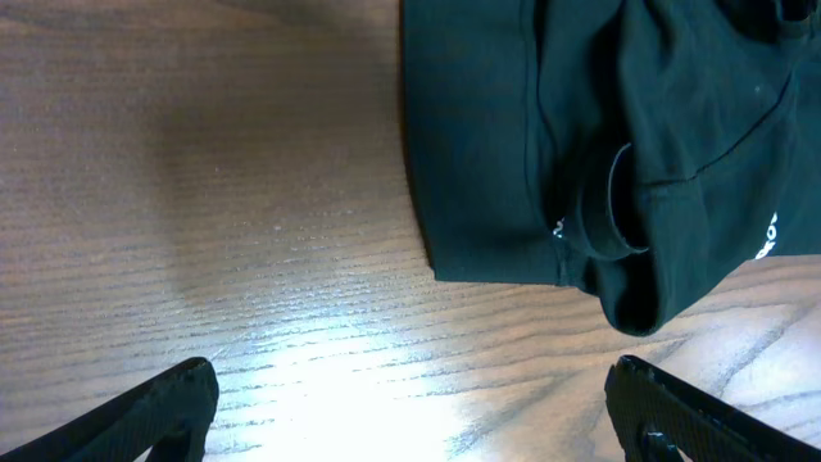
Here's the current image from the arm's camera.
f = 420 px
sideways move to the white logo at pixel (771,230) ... 202 millimetres right
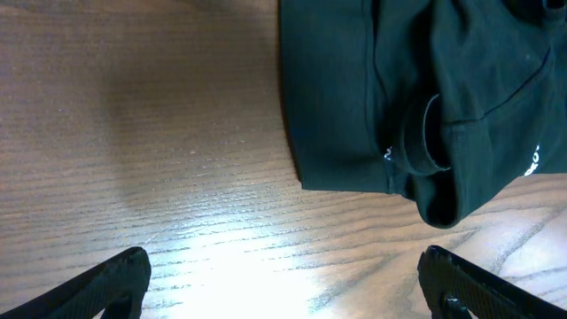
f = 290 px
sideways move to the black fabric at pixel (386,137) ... 71 millimetres right
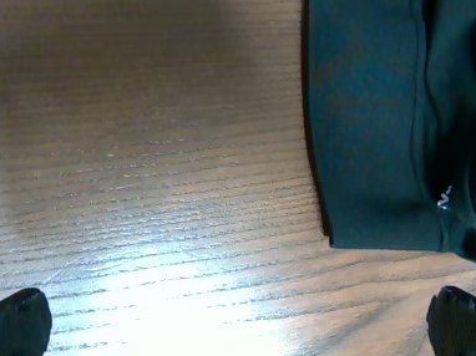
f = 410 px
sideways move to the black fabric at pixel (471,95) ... 120 millimetres right
